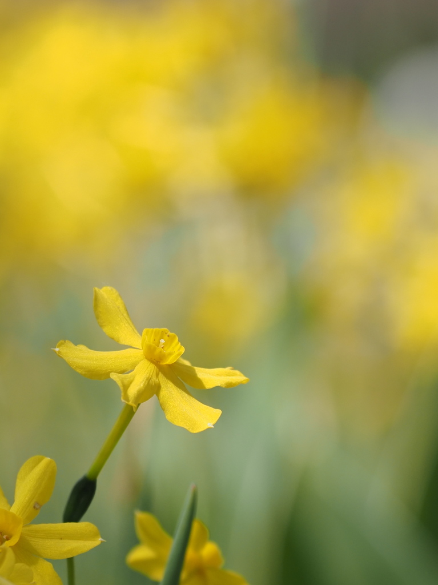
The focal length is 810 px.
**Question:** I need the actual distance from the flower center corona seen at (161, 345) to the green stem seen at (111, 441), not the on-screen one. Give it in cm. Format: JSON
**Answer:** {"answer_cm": 1.7}

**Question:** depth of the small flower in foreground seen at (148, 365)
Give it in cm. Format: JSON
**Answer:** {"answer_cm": 12.7}

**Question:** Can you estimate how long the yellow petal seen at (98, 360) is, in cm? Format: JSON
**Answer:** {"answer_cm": 1.2}

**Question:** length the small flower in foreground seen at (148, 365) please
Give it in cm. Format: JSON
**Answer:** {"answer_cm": 2.7}

